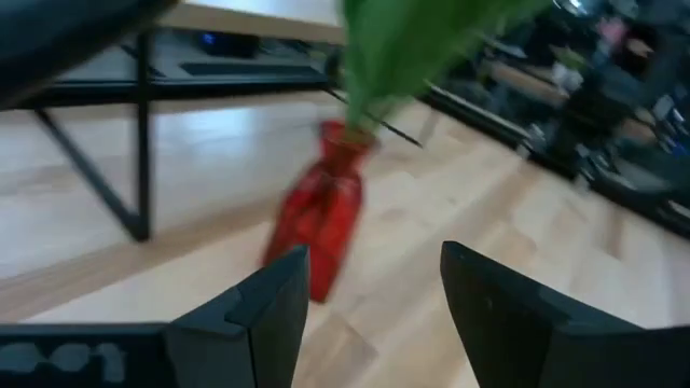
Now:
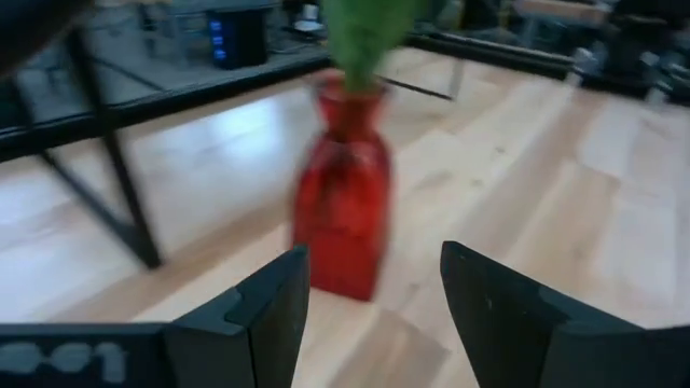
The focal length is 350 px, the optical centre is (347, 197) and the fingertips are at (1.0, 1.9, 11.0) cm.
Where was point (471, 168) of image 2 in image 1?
[424, 211]
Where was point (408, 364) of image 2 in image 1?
[344, 360]
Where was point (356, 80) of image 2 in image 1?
[353, 126]
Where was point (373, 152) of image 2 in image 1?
[353, 188]
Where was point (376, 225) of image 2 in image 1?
[341, 244]
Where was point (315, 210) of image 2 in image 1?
[295, 223]
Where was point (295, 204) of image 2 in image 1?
[280, 215]
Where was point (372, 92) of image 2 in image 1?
[364, 141]
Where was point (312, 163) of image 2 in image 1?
[301, 185]
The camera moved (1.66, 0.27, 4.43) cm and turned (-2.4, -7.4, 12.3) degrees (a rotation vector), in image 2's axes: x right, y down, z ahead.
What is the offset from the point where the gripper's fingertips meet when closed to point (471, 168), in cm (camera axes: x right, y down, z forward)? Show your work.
Match in image 1: (424, 211)
Lens distortion: small
With the camera's turn undone = (424, 211) rotated by (2.4, 7.4, -12.3) degrees = (472, 174)
Disparity in y = 174 - 168 = 6 px, too small to triangulate
Depth by eye ≈ 34.8 cm
Right of the camera = (x - centre x) * depth / focal length = (471 - 347) * 34.8 / 350 = 12.3 cm
Down from the camera = (y - centre y) * depth / focal length = (168 - 197) * 34.8 / 350 = -2.9 cm
From the fingertips = (right, down, depth) - fingertips = (12.3, -2.9, 34.8) - (1.0, 1.9, 11.0) = (11.3, -4.8, 23.8) cm
Between the fingers? no
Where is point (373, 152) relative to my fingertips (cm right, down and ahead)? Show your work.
Match in image 1: (353, 188)
Lens distortion: small
With the camera's turn undone = (353, 188) rotated by (2.4, 7.4, -12.3) degrees = (395, 167)
Disparity in x = 395 - 373 = 22 px
Pixels from centre = 395 - 347 = 48 px
Depth = (focal length * move right - pixels from centre * move ahead) / disparity = (350 * 1.66 - 48 * 4.43) / 22 = (581 - 212.64) / 22 = 368.36 / 22 = 16.7 cm
Right of the camera = (x - centre x) * depth / focal length = (373 - 347) * 16.7 / 350 = 1.2 cm
Down from the camera = (y - centre y) * depth / focal length = (152 - 197) * 16.7 / 350 = -2.1 cm
From the fingertips = (right, down, depth) - fingertips = (1.2, -2.1, 16.7) - (1.0, 1.9, 11.0) = (0.2, -4.0, 5.7) cm
Between the fingers? no
